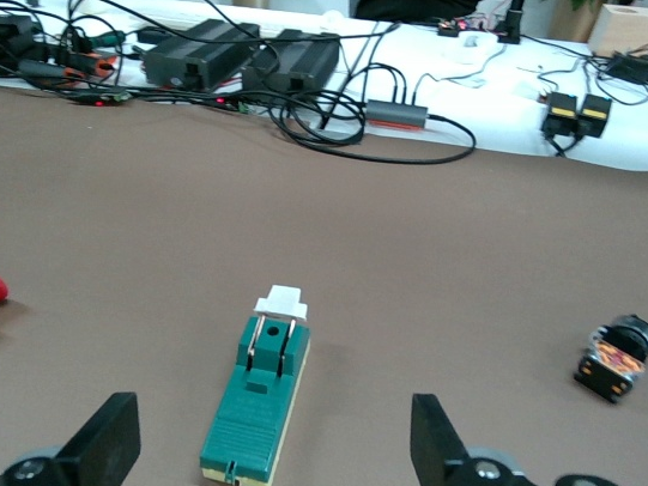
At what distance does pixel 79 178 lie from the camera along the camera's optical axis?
0.555m

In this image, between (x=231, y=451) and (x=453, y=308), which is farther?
(x=453, y=308)

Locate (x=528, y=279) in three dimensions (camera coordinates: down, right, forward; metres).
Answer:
(0.036, 0.200, 0.457)

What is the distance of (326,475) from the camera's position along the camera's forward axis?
0.297 meters

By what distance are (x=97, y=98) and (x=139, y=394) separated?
554mm

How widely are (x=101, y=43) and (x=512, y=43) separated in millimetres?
937

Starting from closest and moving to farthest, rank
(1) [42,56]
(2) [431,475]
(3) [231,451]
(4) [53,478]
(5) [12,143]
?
1. (4) [53,478]
2. (2) [431,475]
3. (3) [231,451]
4. (5) [12,143]
5. (1) [42,56]

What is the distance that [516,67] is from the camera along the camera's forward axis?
992mm

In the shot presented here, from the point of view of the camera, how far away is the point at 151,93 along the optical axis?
734 mm

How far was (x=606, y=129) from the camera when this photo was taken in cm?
76.8

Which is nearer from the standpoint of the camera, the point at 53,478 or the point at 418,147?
the point at 53,478

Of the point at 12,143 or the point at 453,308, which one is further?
the point at 12,143

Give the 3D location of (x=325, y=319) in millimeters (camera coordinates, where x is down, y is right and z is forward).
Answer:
(66, 1, 403)

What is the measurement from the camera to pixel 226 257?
45.7 cm

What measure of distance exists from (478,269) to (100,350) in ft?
1.156

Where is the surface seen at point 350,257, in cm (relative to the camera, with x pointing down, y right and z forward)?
(1.5, 2.6, 46.7)

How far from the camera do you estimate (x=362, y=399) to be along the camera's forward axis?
34.3 cm

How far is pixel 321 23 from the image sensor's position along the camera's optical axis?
116.9 cm

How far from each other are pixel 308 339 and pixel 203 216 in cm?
21.9

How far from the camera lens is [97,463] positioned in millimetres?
120

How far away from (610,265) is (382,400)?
11.86 inches

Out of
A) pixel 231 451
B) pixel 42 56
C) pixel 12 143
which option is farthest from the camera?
pixel 42 56

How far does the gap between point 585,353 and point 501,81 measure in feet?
2.247
